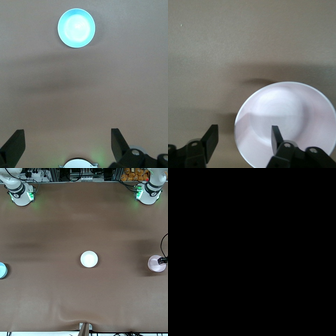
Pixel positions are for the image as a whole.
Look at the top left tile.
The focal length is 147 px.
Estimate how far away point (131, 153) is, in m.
0.102
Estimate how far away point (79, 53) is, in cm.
53.3
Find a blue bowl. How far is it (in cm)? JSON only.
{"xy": [76, 28], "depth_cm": 50.1}
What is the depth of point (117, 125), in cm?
61.3
